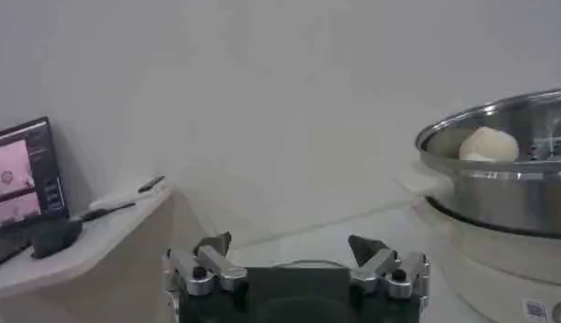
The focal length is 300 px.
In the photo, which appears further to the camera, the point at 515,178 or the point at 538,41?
the point at 538,41

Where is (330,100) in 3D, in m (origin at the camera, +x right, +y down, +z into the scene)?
(0.113, -0.137, 0.689)

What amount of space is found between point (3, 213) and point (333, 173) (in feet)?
2.636

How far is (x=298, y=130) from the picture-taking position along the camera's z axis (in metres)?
0.711

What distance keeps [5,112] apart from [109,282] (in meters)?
0.519

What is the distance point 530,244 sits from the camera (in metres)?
0.291

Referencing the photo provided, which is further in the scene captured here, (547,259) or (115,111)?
(115,111)

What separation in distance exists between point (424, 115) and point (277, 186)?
1.226 feet

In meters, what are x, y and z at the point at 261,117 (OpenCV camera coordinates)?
(-0.044, -0.103, 0.710)

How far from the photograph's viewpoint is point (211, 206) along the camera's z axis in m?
0.773

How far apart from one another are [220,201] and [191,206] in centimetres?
7.8

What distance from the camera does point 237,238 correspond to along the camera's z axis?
0.789 m

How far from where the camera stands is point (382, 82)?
67.1cm

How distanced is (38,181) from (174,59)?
443 mm

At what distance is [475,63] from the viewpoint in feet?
2.119

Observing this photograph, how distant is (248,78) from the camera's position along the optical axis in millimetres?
690

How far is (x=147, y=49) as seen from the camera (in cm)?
69.1

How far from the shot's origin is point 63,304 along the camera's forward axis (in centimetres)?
88.1

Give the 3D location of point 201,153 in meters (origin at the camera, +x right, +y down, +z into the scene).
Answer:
(-0.193, -0.020, 0.741)

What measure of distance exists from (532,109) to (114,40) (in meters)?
0.822

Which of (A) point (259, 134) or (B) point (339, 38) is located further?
(A) point (259, 134)
